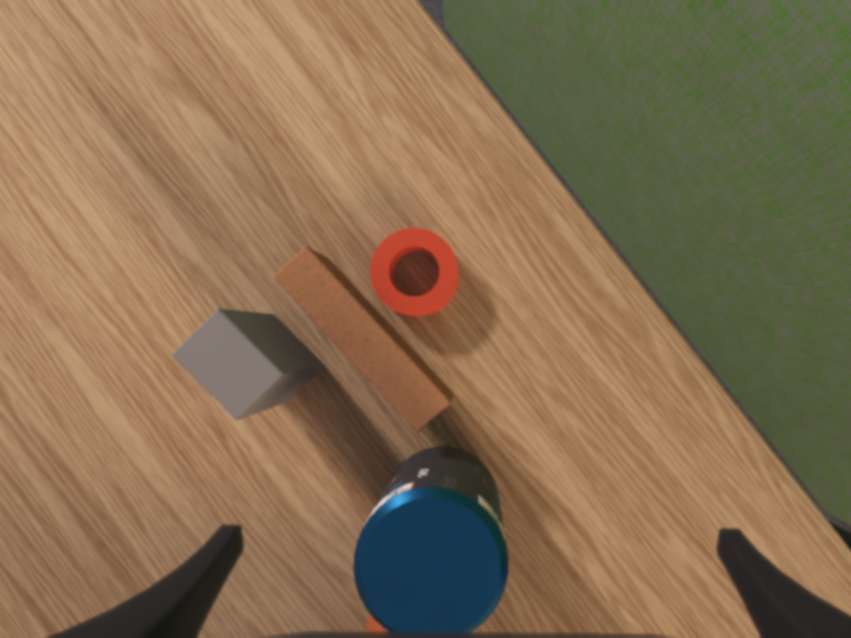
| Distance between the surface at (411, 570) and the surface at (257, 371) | 12.5 centimeters |
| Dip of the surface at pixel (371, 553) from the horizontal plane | 0° |
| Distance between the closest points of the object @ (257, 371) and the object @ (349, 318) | 2.3 centimeters |
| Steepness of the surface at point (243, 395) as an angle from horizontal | 0° |
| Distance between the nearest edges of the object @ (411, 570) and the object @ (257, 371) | 8.1 centimeters |
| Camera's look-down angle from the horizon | 85° |
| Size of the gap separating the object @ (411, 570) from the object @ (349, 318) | 1.7 centimeters |
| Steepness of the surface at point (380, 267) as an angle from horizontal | 0° |
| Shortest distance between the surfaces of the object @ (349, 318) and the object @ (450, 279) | 0.8 centimeters |
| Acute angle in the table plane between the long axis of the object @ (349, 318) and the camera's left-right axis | 47° |
